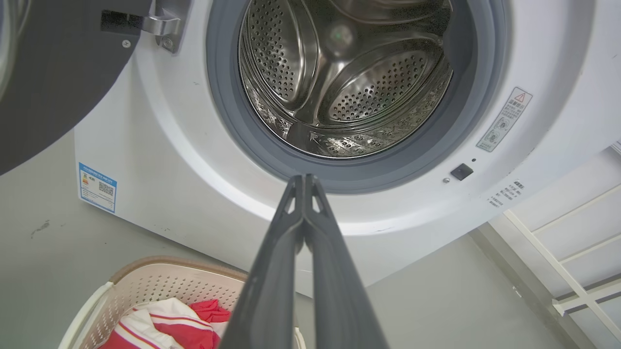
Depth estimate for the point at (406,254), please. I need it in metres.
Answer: Approximately 0.435 m.
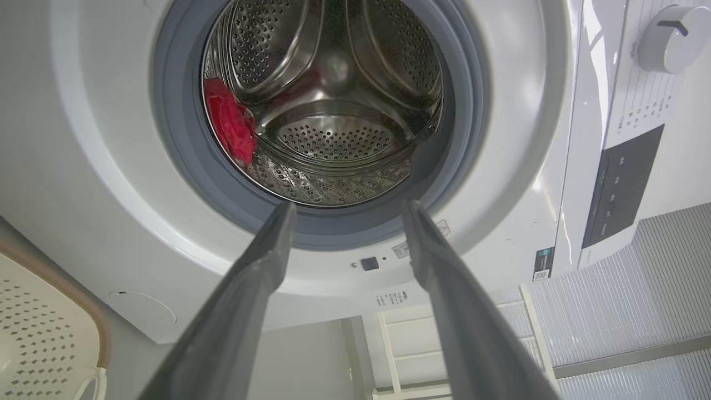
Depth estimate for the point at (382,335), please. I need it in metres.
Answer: Approximately 2.249 m.
